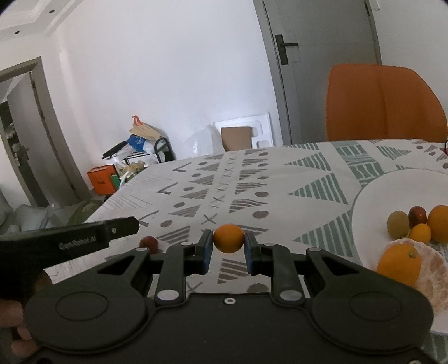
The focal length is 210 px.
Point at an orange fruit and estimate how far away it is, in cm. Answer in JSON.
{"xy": [227, 237], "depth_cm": 12.8}
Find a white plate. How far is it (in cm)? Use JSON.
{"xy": [403, 190], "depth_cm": 18.2}
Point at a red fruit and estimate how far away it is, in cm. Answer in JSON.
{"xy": [150, 242], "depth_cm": 23.2}
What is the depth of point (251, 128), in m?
1.614
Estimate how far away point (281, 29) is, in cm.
116.5
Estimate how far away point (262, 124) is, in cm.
158.5
